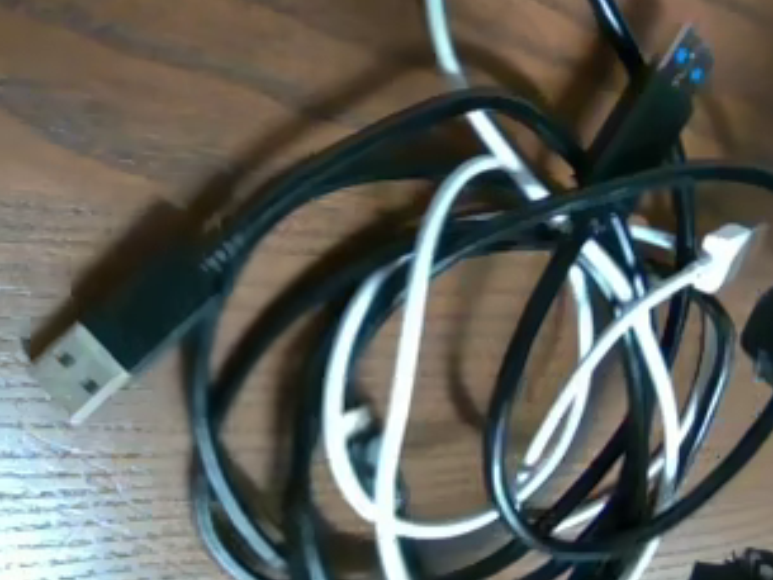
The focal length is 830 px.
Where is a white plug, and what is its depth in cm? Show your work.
Location: (728, 244)
Edge pixels: (700, 290), (737, 226)
Span in the image = sqrt((737 - 700)**2 + (290 - 226)**2) = 74 px
Physical span ~ 1.9 cm
Depth = focal length * physical span / span in the image = 830 * 1.9 / 74 = 21.3 cm
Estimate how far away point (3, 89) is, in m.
0.13
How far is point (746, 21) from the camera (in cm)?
20.0
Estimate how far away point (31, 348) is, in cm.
14.0
